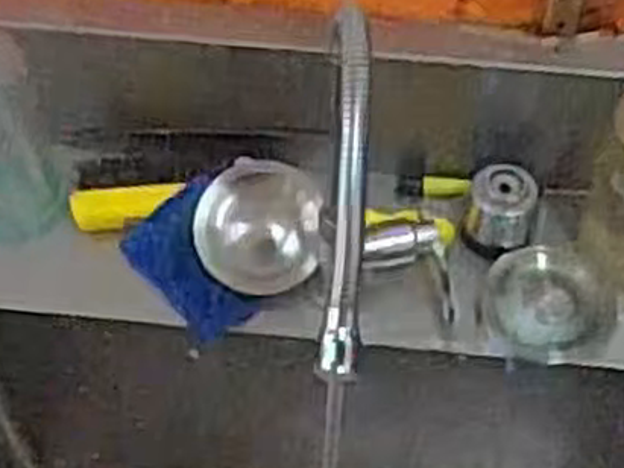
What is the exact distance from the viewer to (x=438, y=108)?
2.550 feet

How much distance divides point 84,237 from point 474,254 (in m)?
0.264

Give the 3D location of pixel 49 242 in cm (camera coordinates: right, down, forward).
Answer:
(-17.6, 0.5, 77.3)

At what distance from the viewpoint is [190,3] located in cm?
74.7

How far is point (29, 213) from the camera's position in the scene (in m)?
0.761

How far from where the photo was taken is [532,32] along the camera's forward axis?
2.281 feet

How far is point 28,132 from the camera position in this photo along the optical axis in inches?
29.43

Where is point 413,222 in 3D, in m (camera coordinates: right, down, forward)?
(0.063, -0.007, 0.712)

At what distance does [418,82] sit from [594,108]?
11.9 cm

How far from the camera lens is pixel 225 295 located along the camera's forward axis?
748 mm

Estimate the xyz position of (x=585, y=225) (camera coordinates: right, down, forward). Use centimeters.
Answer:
(17.5, -0.5, 72.8)

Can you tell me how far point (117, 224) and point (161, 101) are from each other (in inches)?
3.47

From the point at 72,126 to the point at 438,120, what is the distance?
0.806ft

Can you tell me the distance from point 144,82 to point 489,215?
0.811 feet

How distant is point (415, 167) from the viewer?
0.787m

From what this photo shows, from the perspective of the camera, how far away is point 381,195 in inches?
31.27

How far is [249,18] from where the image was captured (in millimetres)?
741

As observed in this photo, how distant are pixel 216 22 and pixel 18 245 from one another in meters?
0.196
